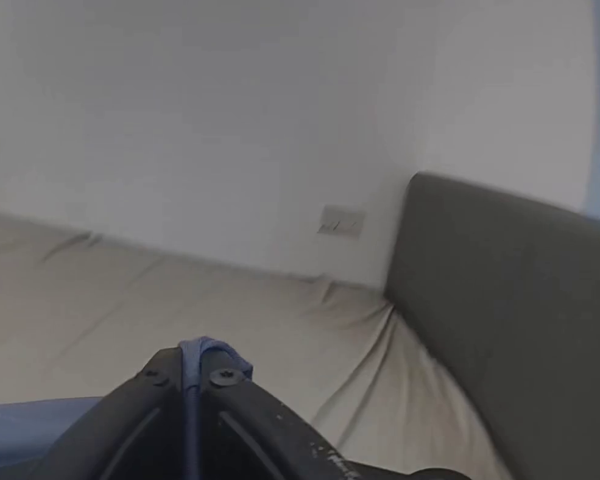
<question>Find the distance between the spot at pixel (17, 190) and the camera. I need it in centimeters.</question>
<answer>118.1</answer>
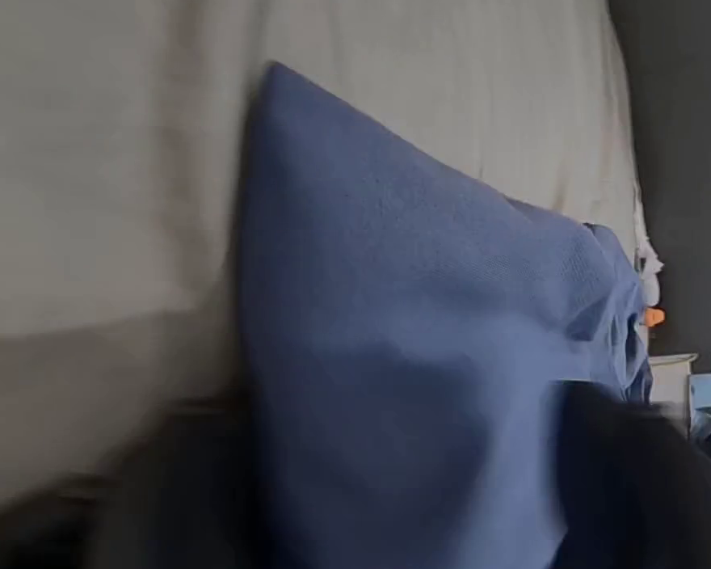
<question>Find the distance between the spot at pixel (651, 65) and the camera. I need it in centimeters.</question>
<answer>93.3</answer>
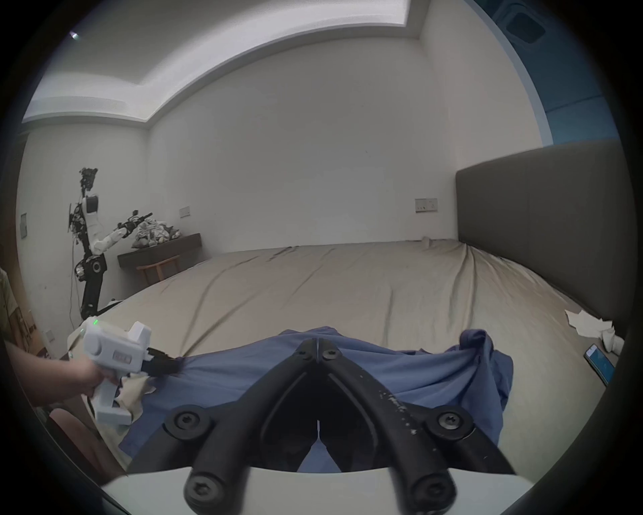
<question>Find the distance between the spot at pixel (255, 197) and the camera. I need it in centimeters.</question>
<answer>142.6</answer>
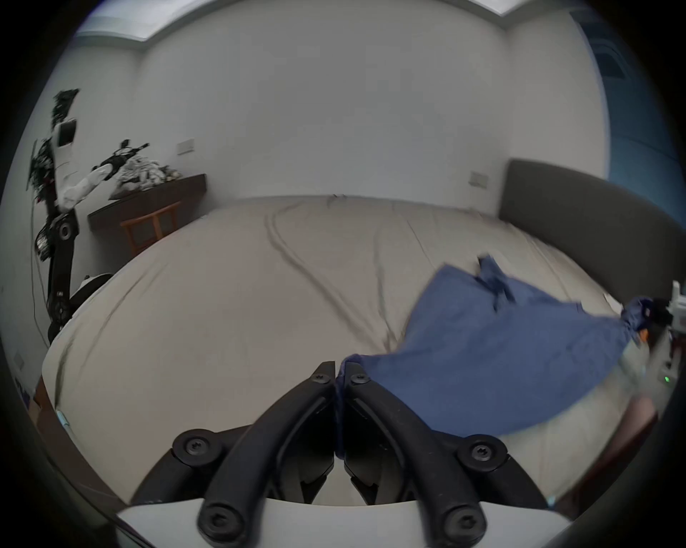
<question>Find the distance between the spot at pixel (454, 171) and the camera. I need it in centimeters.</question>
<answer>115.9</answer>
